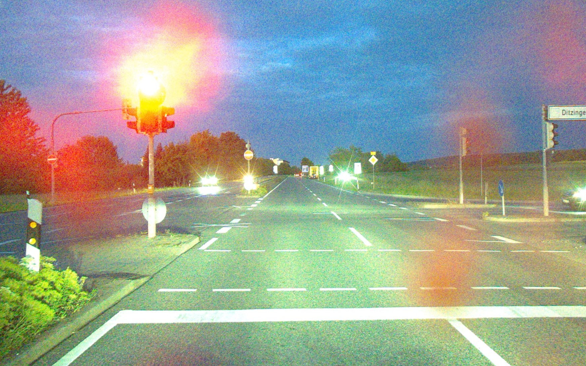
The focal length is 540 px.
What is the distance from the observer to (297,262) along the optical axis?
9512 mm

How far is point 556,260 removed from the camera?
9.93 m

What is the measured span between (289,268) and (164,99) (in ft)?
17.0

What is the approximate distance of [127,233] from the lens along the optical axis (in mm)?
14341

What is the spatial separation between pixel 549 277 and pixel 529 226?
910cm

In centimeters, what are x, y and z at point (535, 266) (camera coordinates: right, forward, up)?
(413, 915, -136)

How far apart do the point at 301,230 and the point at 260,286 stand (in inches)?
296

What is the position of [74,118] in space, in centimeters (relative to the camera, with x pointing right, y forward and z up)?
(-1464, 3624, 414)

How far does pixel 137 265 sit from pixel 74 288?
3217mm

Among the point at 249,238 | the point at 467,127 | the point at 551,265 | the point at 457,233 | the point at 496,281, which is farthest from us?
the point at 467,127

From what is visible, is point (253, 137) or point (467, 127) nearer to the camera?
point (467, 127)

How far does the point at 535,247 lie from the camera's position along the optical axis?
11.6 meters

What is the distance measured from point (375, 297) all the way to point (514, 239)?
7.65 m

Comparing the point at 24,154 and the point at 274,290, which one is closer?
the point at 274,290

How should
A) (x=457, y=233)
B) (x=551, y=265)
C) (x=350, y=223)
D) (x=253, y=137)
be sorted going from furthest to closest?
(x=253, y=137), (x=350, y=223), (x=457, y=233), (x=551, y=265)

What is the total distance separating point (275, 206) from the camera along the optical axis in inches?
1041

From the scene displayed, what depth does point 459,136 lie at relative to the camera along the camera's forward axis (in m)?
26.9

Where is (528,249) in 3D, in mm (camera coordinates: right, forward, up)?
(4966, 11328, -1335)

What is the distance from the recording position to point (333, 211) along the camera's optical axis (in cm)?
2264

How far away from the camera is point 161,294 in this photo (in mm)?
7035

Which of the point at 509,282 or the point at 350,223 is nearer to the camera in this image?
the point at 509,282

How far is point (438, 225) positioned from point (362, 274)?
9056mm

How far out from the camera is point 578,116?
61.7ft
